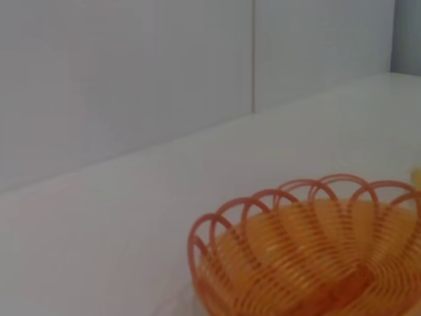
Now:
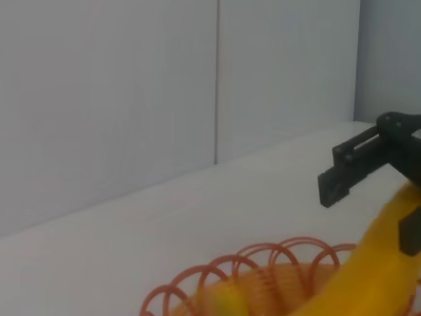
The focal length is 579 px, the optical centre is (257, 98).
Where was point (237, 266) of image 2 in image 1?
[278, 200]
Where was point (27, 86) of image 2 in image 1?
[73, 32]
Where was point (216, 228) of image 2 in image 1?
[255, 170]
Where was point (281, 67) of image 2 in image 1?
[317, 16]
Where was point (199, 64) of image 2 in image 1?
[236, 13]
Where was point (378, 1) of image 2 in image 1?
out of view
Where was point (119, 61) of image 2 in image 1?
[159, 9]
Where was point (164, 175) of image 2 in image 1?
[203, 121]
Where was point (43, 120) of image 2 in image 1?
[89, 66]
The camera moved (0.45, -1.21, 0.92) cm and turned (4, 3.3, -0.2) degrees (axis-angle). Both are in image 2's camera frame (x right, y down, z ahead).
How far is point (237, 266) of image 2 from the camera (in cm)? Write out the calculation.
Match in image 1: (278, 200)
Lens distortion: small
Without the rotation = (278, 200) rotated by (-4, -3.3, 0.2) degrees = (244, 242)
Parallax in y = 242 - 266 = -24 px
Pixels from centre = 242 - 98 = 144 px
Depth = (focal length · move down - pixels from centre · move ahead) / parallax = (579 · (-1.21) - 144 · 0.92) / (-24) = (-700.59 - 132.48) / (-24) = -833.07 / (-24) = 34.7 cm
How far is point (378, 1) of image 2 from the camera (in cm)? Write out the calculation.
Match in image 1: out of view, so can't triangulate
Depth by eye ≈ 92.9 cm
